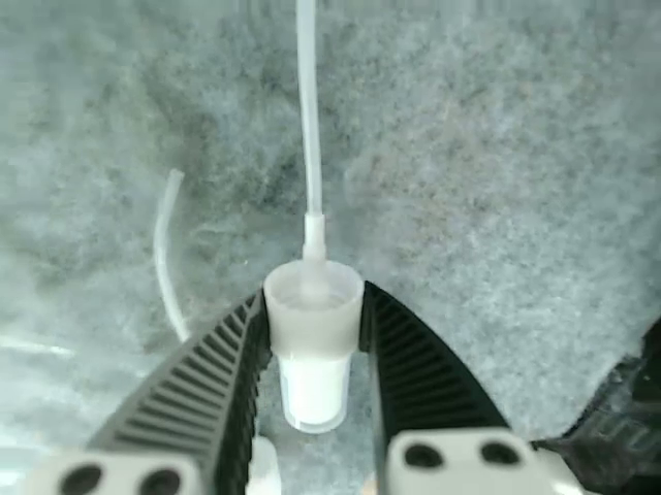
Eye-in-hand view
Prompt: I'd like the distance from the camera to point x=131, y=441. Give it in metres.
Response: 0.081 m

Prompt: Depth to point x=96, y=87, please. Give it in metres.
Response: 0.131 m

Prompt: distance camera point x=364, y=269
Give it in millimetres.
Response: 154 mm

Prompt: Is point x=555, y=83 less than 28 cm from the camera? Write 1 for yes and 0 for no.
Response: 1

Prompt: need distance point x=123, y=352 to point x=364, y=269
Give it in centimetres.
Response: 9.3 cm

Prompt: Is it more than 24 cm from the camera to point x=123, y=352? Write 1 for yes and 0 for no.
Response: 0

